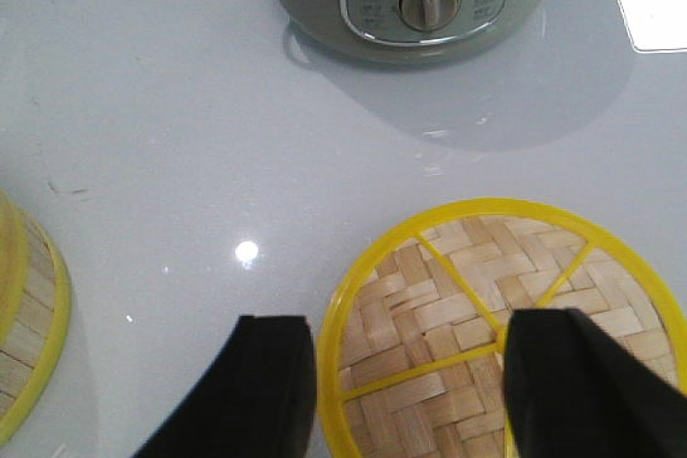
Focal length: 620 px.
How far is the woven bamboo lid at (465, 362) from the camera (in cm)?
38.1
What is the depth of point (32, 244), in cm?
39.0
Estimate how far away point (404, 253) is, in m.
0.402
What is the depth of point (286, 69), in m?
0.525
